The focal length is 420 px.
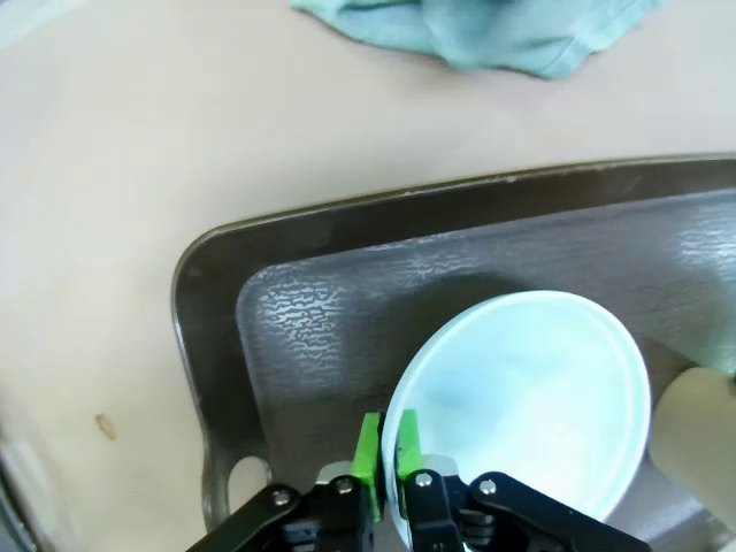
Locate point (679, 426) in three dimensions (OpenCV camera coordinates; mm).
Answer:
(180, 80, 178)

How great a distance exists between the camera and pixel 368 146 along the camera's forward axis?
0.17 m

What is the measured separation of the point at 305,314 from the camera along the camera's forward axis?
0.559 feet

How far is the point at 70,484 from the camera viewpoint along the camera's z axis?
0.549 feet

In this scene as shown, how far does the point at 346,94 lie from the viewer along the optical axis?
0.547 ft

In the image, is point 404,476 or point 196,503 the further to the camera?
point 196,503

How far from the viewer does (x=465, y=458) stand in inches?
6.03

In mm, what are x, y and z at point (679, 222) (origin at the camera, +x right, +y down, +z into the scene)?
(185, -36, 191)

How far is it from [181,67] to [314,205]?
0.289 feet

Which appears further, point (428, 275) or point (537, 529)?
point (428, 275)

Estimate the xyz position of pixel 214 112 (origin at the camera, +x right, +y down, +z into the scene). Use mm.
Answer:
(-62, -73, 159)

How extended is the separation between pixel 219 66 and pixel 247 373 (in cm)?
13.4

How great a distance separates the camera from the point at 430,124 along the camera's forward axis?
0.567 feet

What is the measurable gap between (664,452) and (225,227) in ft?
0.87

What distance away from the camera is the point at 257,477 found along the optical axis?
178mm

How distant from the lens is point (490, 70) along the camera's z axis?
174 mm

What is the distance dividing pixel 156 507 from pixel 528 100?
0.28 metres

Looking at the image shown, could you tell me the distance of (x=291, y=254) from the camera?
16.7cm

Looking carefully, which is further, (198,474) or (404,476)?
(198,474)

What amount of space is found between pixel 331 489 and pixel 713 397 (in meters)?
0.21

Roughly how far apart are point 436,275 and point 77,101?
18.5cm
